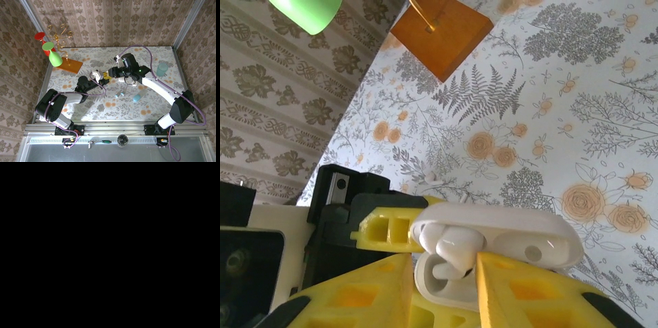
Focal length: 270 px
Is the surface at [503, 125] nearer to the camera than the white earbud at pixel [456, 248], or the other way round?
The white earbud at pixel [456, 248]
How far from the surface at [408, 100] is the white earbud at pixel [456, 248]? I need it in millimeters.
Approx. 425 millimeters
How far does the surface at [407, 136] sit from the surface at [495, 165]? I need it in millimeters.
Approx. 174 millimeters
